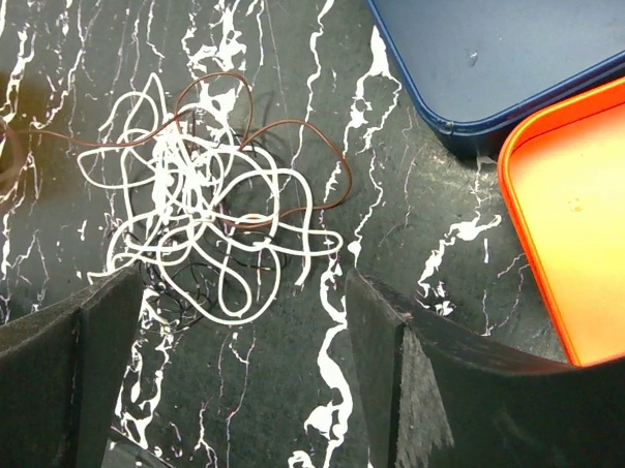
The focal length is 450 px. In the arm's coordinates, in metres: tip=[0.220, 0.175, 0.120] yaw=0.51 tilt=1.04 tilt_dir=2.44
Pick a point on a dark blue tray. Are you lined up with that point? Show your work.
Dark blue tray: at (508, 39)
Where the gripper would land if it went straight down: (348, 268)
Error right in the image ≈ 0.081 m
Error up in the image ≈ 0.105 m
Image right, in the arm's axes = (cos(yaw), sin(yaw)) = (cos(0.51), sin(0.51)) = (0.873, 0.488)
Image up, in the arm's axes = (-sin(yaw), cos(yaw)) = (-0.488, 0.873)
Move = error right · image right + error up · image up = 0.081 · (0.873, 0.488) + 0.105 · (-0.488, 0.873) = (0.019, 0.131) m
Target = tip + move = (0.220, 0.175) + (0.019, 0.131) = (0.239, 0.306) m
Distance to move = √(0.019² + 0.131²) = 0.132 m
Lined up (within 0.02 m)? 0.132 ≥ 0.02, so no
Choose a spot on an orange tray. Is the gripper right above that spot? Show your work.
Orange tray: at (599, 163)
Where the gripper would land if it went straight down: (348, 268)
Error right in the image ≈ 0.112 m
Error up in the image ≈ 0.044 m
Image right, in the arm's axes = (cos(yaw), sin(yaw)) = (cos(0.51), sin(0.51)) = (0.873, 0.488)
Image up, in the arm's axes = (-sin(yaw), cos(yaw)) = (-0.488, 0.873)
Move = error right · image right + error up · image up = 0.112 · (0.873, 0.488) + 0.044 · (-0.488, 0.873) = (0.076, 0.093) m
Target = tip + move = (0.220, 0.175) + (0.076, 0.093) = (0.296, 0.268) m
Distance to move = √(0.076² + 0.093²) = 0.120 m
Lined up (within 0.02 m)? 0.120 ≥ 0.02, so no
